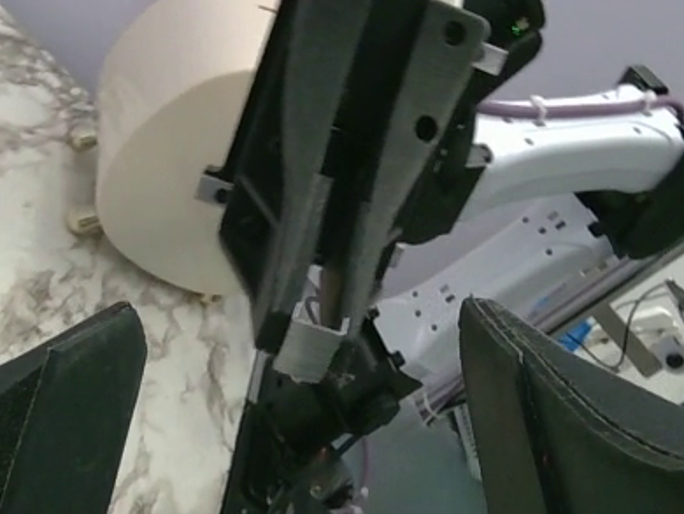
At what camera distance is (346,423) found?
59.3 centimetres

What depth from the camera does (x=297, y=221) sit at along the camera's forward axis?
190 millimetres

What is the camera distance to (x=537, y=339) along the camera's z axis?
116mm

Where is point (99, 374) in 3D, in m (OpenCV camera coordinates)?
(-0.042, 0.020, 0.119)

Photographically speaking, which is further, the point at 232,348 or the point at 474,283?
the point at 232,348

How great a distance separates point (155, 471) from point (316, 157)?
36.9 centimetres

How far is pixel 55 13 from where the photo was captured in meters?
0.766

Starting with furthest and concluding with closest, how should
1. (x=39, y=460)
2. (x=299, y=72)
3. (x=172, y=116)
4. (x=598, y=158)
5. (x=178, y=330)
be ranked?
1. (x=178, y=330)
2. (x=172, y=116)
3. (x=598, y=158)
4. (x=299, y=72)
5. (x=39, y=460)

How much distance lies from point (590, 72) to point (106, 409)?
2.559ft

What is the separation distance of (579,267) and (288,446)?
0.295m

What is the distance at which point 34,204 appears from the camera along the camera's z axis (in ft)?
1.851

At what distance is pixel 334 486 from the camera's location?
0.650 metres

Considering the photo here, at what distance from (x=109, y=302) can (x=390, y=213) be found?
423 millimetres

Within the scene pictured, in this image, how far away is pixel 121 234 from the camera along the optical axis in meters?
0.577

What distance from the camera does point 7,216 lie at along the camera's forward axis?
529mm

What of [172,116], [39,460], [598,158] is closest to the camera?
[39,460]

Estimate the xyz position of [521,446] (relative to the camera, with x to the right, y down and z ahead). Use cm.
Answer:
(2.7, 2.8, 10.4)

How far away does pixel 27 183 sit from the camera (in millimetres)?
576

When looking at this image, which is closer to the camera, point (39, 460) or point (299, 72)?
point (39, 460)

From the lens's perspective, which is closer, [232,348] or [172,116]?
[172,116]

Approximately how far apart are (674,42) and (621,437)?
0.818 meters

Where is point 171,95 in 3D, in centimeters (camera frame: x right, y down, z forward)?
(-12.7, -11.9, 50.3)

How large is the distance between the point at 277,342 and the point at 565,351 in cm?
8.5
